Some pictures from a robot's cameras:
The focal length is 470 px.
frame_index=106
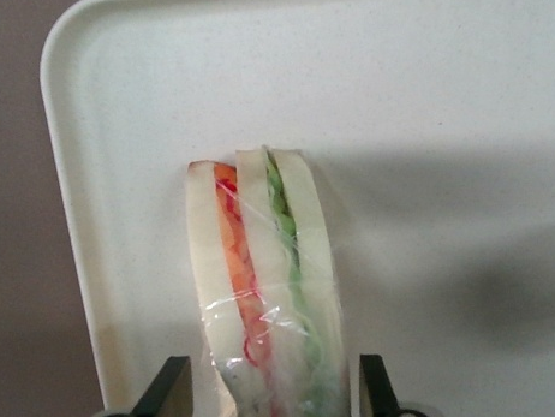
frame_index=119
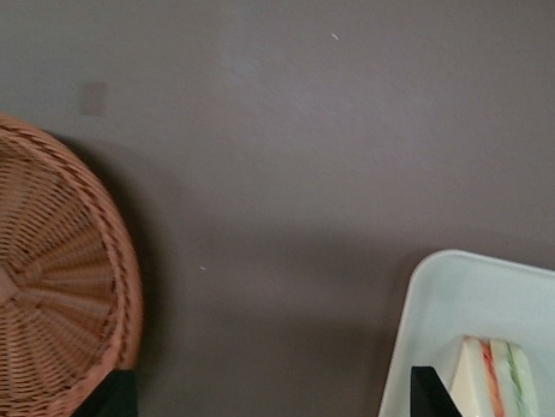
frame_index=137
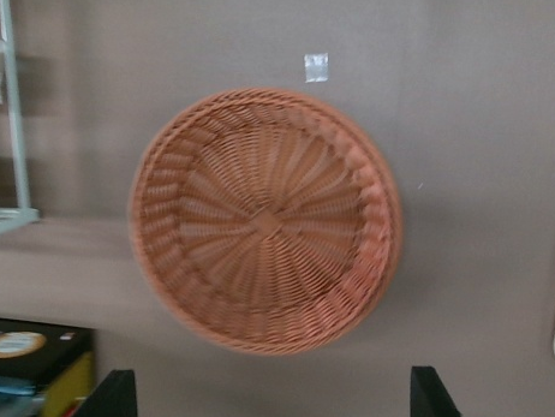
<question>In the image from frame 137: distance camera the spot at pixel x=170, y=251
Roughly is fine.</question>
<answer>549 mm.</answer>
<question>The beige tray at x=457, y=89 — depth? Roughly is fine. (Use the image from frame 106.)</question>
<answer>175 mm.</answer>
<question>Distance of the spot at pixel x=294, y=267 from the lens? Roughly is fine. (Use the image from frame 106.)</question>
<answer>144 mm.</answer>
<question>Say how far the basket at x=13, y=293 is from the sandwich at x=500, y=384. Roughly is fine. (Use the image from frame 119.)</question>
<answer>413 mm.</answer>
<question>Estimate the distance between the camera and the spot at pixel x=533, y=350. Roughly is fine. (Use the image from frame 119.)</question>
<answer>360 mm.</answer>
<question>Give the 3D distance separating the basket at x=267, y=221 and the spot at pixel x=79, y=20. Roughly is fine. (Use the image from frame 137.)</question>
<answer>315 mm.</answer>
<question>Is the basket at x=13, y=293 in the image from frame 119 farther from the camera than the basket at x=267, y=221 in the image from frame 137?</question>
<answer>No.</answer>
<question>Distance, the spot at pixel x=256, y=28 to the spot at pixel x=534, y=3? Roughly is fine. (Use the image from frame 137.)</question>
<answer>295 mm.</answer>
